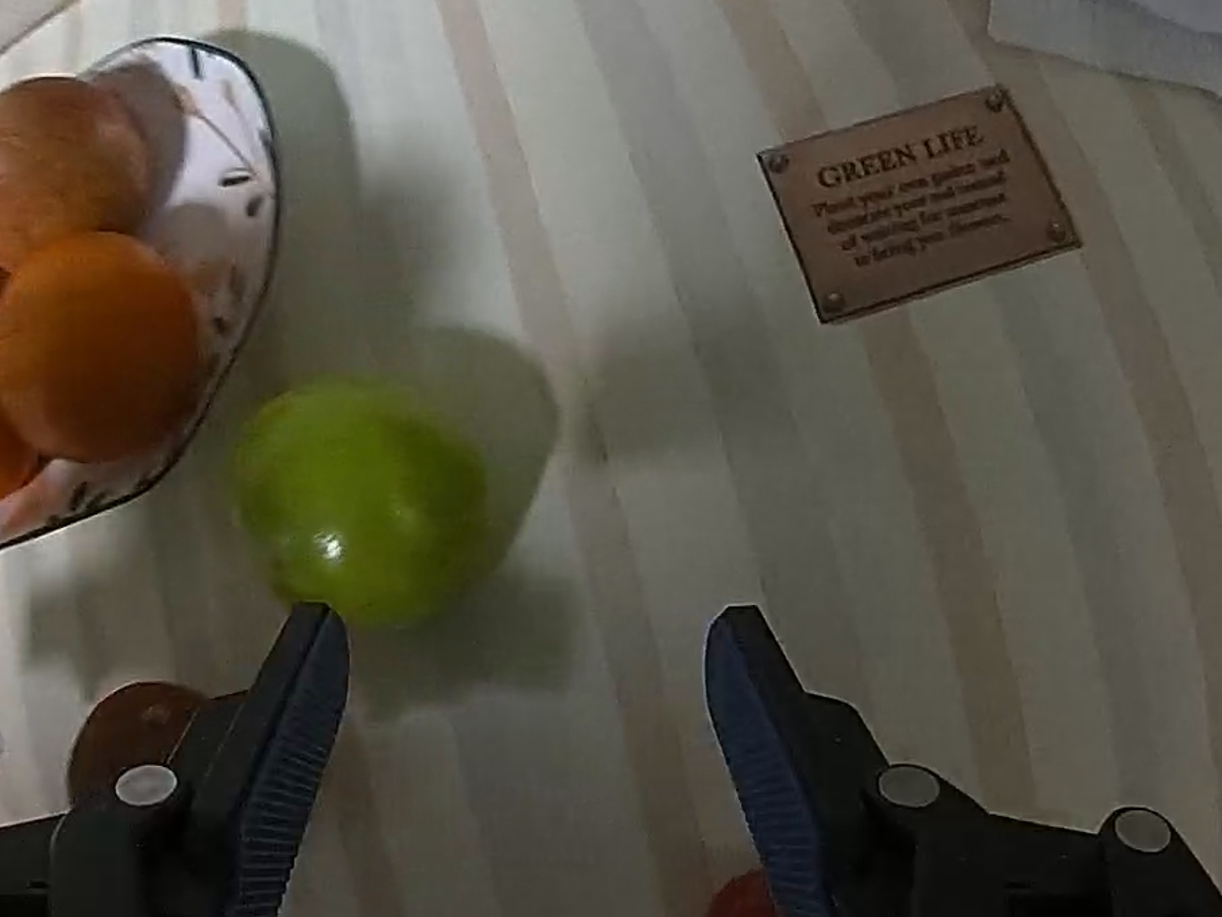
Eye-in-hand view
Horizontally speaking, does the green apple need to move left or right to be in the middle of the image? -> right
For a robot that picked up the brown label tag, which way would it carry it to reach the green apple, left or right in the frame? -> left
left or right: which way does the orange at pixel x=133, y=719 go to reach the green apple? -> right
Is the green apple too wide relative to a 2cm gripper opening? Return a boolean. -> true
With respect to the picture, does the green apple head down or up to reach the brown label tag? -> up
